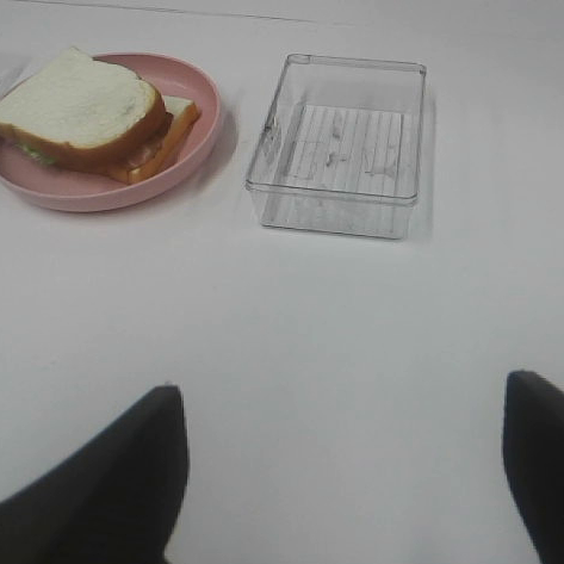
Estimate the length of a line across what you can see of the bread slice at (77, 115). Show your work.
Physical span ≈ 10.5 cm
Edges: (33, 150), (134, 73)
Span in the image = √((134 − 33)² + (150 − 73)²) = 127 px
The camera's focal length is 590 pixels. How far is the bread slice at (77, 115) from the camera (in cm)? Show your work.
Distance from the camera = focal length × physical span ÷ span in the image = 590 × 10.5 ÷ 127 = 48.8 cm
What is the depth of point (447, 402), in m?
0.38
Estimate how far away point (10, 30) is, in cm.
67.5
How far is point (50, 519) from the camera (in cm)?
7.3
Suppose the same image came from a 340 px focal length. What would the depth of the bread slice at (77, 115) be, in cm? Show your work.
Distance from the camera = focal length × physical span ÷ span in the image = 340 × 10.5 ÷ 127 = 28.1 cm
